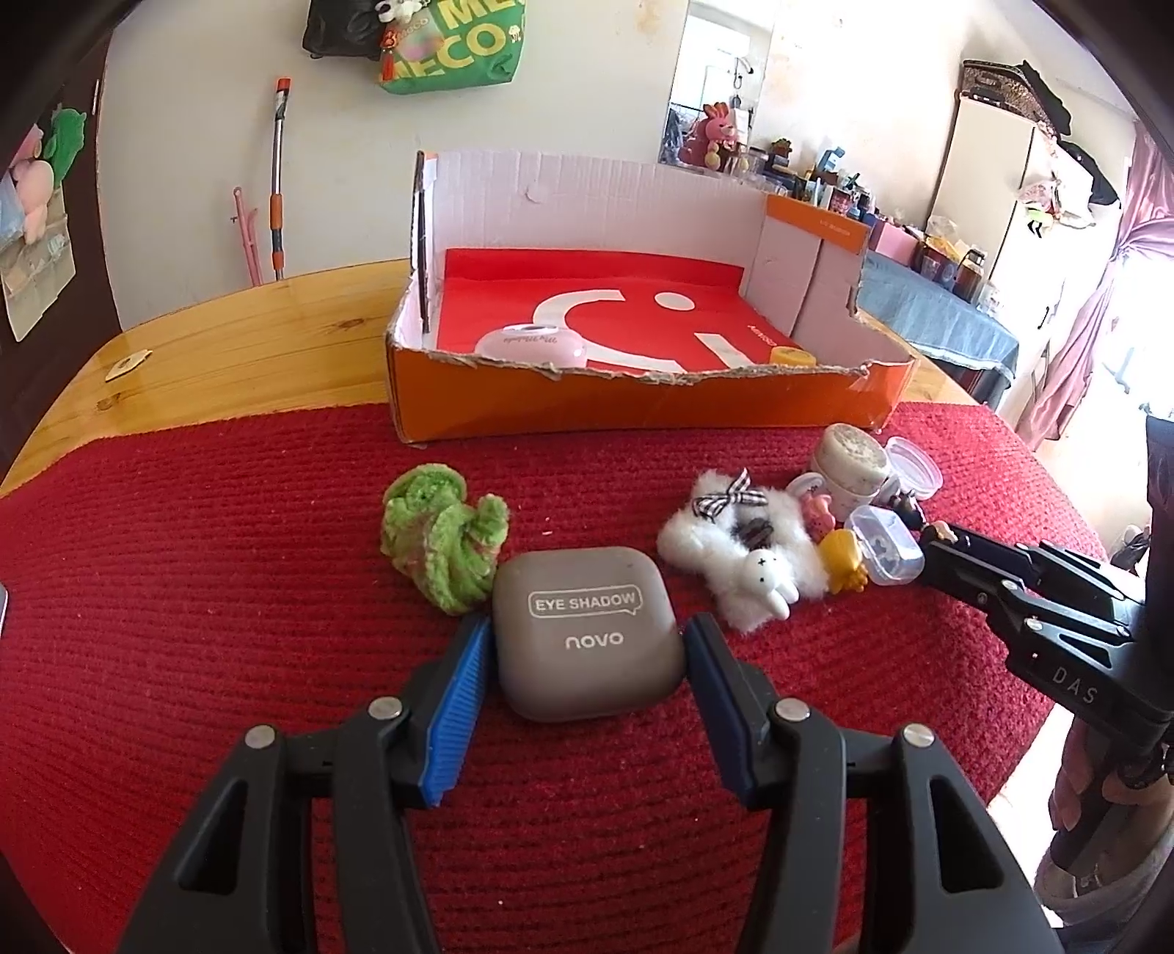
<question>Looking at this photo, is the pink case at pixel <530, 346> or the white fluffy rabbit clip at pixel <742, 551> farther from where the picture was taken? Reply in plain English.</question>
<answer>From the camera's viewpoint, the farther of the pink case at pixel <530, 346> and the white fluffy rabbit clip at pixel <742, 551> is the pink case.</answer>
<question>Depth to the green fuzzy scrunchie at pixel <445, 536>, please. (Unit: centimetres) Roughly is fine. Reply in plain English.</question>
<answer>Along the camera's viewing axis, the green fuzzy scrunchie at pixel <445, 536> is 12cm out.</answer>
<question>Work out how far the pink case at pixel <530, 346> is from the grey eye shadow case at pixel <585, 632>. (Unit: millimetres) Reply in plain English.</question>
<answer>As the crow flies, the pink case at pixel <530, 346> to the grey eye shadow case at pixel <585, 632> is 125mm.</answer>
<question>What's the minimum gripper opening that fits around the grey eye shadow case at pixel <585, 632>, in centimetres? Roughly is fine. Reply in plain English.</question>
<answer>Width-wise, the grey eye shadow case at pixel <585, 632> comes in at 5cm.</answer>
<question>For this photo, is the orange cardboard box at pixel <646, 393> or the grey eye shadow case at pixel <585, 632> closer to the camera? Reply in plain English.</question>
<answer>Checking the orange cardboard box at pixel <646, 393> against the grey eye shadow case at pixel <585, 632>, the one with less depth is the grey eye shadow case.</answer>
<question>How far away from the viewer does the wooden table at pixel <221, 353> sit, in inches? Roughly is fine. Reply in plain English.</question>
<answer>The depth of the wooden table at pixel <221, 353> is 9in.</answer>
